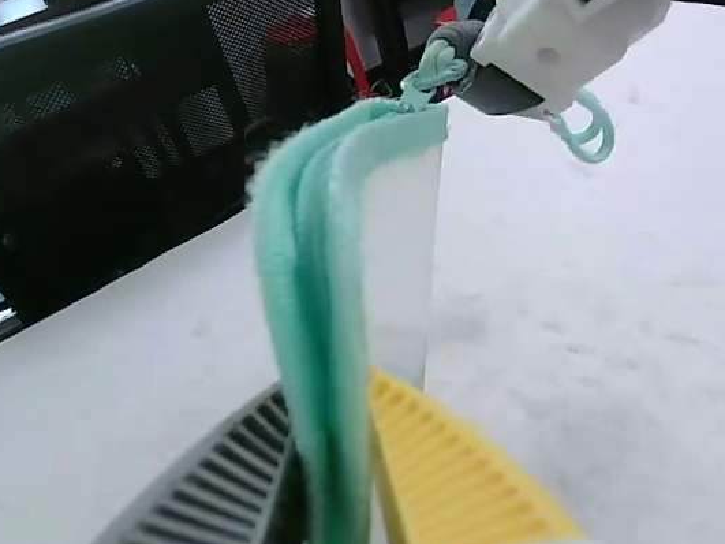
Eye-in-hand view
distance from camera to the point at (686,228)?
roughly 39.9 centimeters

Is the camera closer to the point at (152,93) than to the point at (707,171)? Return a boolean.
false

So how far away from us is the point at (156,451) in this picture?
roughly 36.5 centimeters

